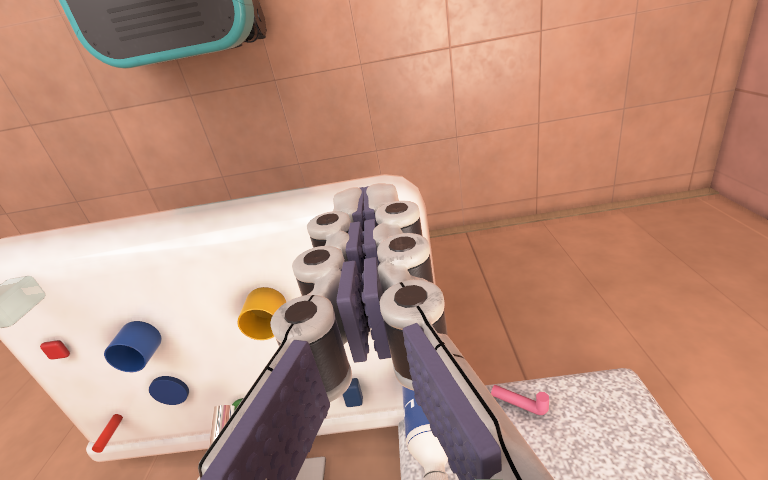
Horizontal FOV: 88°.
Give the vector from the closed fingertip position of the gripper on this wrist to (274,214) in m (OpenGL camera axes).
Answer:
(-0.166, 0.036, -0.473)

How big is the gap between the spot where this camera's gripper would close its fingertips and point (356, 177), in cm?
141.3

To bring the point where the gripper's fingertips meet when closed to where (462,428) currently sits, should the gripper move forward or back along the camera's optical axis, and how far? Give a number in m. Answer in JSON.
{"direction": "back", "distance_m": 0.087}

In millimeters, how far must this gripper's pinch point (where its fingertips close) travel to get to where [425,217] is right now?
510

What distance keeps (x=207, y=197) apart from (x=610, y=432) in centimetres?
148.7

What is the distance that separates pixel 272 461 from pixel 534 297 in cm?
124.1

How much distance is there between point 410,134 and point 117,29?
918 millimetres

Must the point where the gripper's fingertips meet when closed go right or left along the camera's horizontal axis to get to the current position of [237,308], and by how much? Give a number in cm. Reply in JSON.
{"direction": "left", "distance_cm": 24.5}

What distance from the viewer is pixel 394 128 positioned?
4.751 feet

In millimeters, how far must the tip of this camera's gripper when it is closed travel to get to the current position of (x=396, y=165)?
1397

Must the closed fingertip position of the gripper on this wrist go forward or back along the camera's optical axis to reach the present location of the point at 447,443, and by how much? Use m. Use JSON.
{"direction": "back", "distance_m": 0.076}

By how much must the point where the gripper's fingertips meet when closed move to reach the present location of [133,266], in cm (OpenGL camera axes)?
(-39.6, -4.6, -48.9)

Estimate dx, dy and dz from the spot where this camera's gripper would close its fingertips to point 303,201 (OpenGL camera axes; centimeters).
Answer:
(-12.1, 5.7, -47.9)

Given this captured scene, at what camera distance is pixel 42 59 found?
1.32 m

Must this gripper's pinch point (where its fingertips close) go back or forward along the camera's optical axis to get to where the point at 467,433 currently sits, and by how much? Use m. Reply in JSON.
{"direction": "back", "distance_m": 0.088}

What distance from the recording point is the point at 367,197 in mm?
149

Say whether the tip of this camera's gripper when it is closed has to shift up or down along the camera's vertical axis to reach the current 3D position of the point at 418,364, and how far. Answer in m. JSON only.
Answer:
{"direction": "down", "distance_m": 0.028}

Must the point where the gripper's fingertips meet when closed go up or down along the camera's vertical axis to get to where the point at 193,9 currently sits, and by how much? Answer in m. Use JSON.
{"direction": "up", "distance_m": 0.603}

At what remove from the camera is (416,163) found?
151.5 centimetres

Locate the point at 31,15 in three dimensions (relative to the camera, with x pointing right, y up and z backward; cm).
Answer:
(-111.0, 70.7, -125.4)
